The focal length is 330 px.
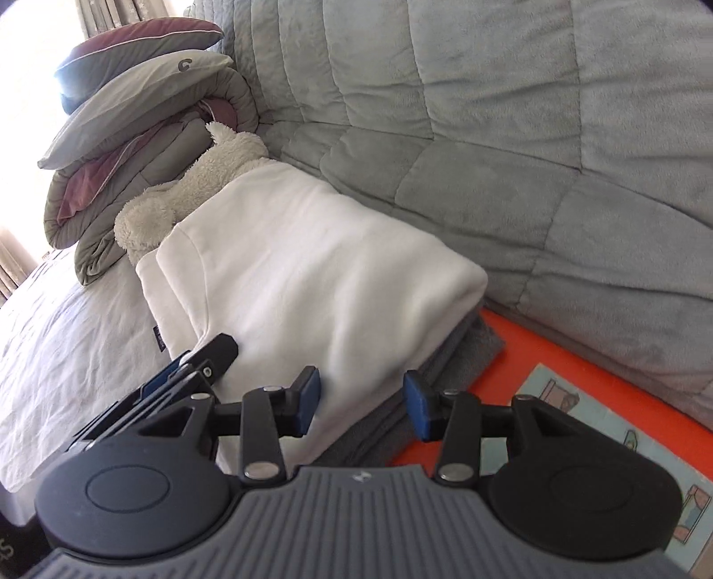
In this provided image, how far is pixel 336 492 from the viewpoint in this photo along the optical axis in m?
0.05

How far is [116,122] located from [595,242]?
674mm

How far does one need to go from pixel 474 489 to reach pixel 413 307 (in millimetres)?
113

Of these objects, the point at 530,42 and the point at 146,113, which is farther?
the point at 146,113

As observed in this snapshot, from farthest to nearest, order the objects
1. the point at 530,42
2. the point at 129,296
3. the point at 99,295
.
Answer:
the point at 99,295 > the point at 129,296 > the point at 530,42

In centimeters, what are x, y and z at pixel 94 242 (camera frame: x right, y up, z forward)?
(-55.5, 11.2, 52.4)

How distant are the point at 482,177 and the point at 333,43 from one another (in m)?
0.24

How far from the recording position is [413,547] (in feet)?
0.13

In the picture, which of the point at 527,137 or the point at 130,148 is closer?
the point at 527,137

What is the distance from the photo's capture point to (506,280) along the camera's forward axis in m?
0.20

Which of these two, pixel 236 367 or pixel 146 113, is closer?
pixel 236 367

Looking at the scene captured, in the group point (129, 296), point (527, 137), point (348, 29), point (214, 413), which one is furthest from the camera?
point (129, 296)

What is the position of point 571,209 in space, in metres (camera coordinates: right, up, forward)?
(0.131, 0.053, 0.169)

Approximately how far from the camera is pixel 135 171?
0.52 metres

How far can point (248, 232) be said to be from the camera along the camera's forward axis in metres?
0.24

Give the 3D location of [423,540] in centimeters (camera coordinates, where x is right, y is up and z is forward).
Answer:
(1.0, -3.7, 4.0)

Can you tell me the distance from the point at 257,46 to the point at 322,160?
1.102 feet

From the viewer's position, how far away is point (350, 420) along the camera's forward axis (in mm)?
158

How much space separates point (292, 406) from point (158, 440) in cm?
4.3

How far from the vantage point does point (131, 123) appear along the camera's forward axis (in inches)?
18.19

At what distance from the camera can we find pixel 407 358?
161 mm

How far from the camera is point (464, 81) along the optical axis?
201mm

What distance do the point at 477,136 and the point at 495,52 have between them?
0.07m
